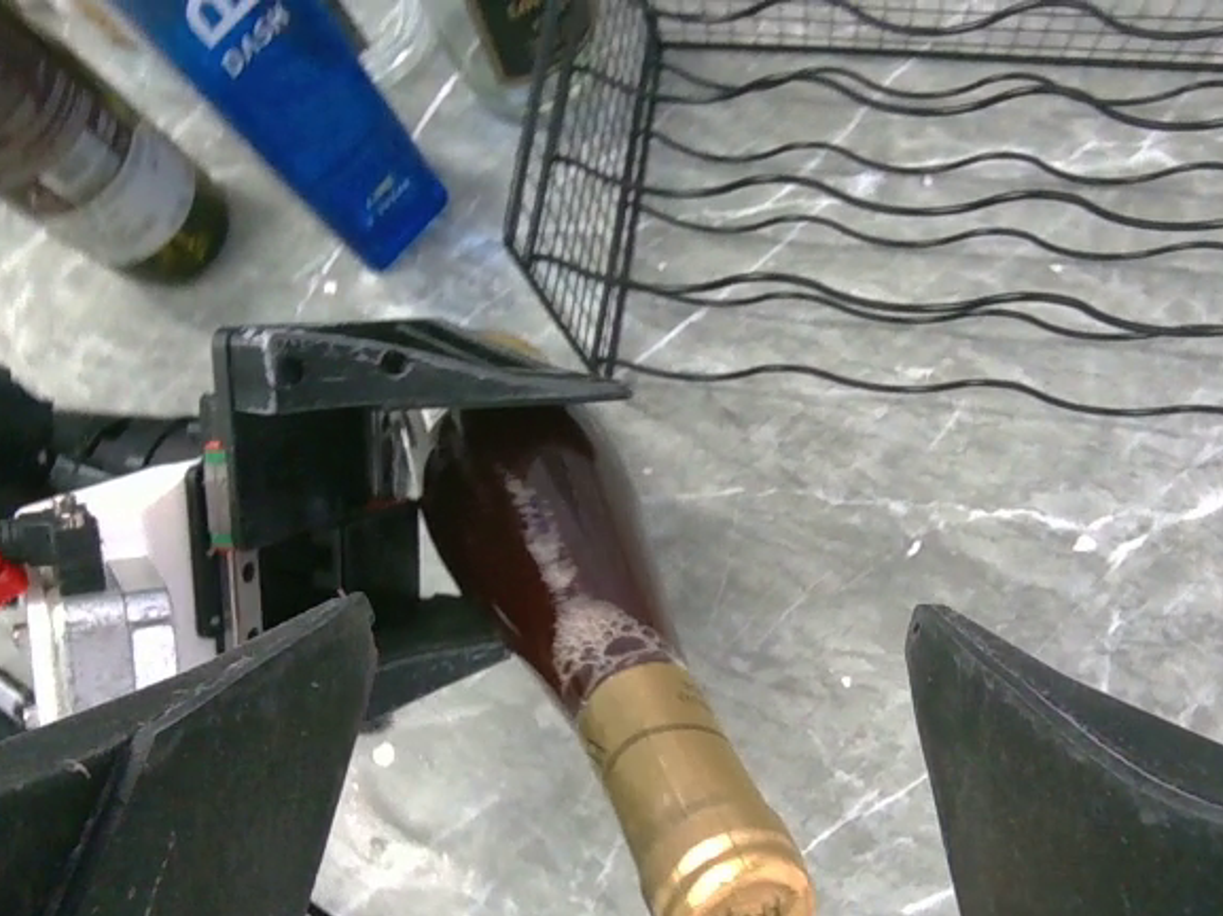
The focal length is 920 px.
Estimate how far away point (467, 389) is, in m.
0.281
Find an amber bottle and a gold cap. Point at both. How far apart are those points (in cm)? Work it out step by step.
Amber bottle: at (533, 520), depth ≈ 26.4 cm
Gold cap: at (713, 849), depth ≈ 16.0 cm
Offset across the image ≈ 7.3 cm
Depth offset = 26.4 - 16.0 = 10.4 cm
Distance = √(offset across the image² + depth offset²) = √(7.3² + 10.4²) = 12.7 cm
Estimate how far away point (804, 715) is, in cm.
41.1
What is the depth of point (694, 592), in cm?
42.9
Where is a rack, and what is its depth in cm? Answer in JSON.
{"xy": [1046, 200], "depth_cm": 44.7}
